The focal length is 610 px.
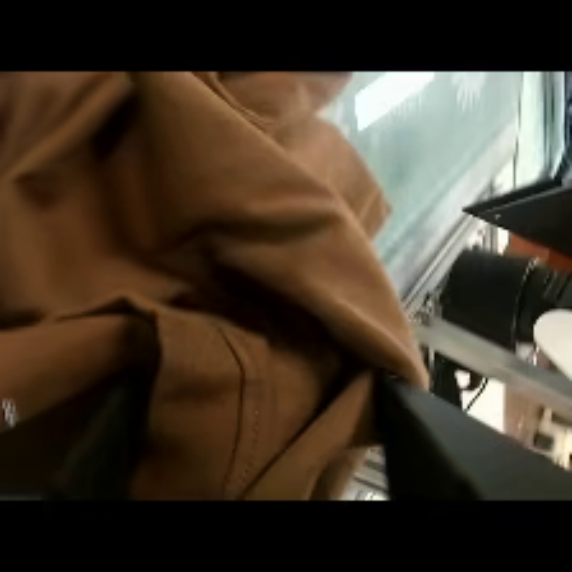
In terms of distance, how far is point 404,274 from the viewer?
55.3cm

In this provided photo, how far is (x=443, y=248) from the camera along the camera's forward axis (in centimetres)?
62.4

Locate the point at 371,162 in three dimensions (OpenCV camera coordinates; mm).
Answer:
(78, -99, 453)

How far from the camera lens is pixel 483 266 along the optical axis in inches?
24.19

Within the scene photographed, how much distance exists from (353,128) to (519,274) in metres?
0.264

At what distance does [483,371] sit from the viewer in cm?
56.1

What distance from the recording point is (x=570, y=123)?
953mm

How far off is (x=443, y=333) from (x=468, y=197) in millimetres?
164

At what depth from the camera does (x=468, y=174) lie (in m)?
0.640

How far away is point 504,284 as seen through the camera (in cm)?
59.0

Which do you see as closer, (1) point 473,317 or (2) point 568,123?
(1) point 473,317

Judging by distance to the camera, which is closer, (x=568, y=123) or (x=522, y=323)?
(x=522, y=323)

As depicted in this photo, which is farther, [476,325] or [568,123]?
[568,123]

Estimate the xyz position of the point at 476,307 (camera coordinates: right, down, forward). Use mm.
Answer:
(204, 11, 597)

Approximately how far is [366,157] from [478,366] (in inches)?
9.36

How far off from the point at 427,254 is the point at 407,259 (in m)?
0.050

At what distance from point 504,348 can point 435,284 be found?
8.8 cm

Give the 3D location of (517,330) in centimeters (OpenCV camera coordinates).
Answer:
(23.4, 3.2, 57.4)

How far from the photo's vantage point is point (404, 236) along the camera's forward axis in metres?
0.534

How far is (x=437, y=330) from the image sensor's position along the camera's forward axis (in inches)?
23.16

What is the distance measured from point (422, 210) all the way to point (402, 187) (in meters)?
0.057
